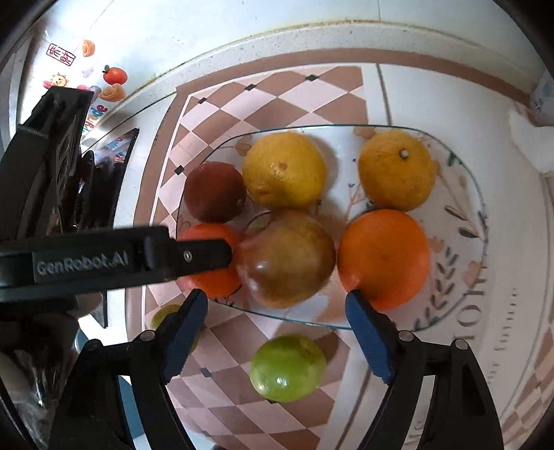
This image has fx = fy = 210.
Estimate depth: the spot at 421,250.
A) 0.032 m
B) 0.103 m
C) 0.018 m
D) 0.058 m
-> B
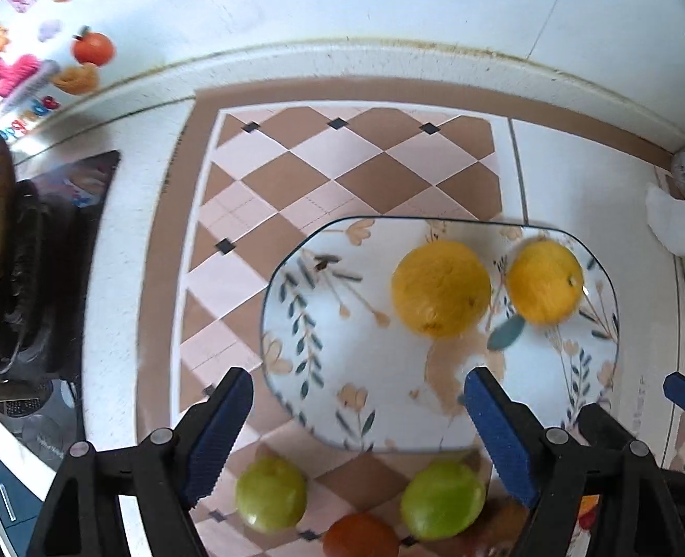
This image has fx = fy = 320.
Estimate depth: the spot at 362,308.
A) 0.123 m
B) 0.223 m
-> B
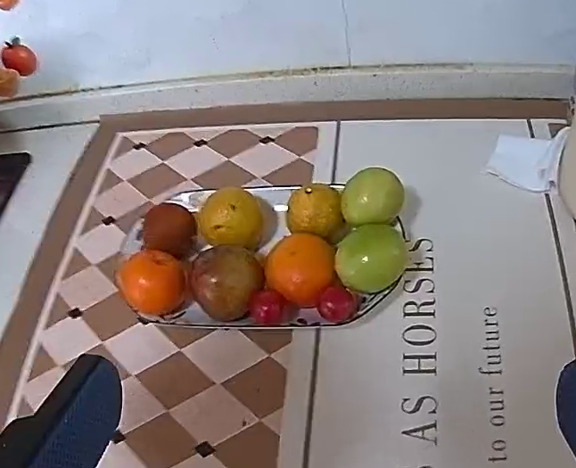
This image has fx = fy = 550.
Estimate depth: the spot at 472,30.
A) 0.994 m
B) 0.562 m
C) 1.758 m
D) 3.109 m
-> B
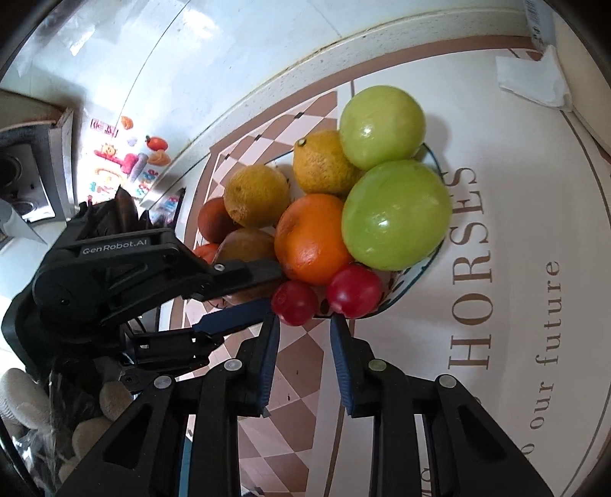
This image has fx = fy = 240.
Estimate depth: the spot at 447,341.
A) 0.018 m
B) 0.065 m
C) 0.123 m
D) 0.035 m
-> C
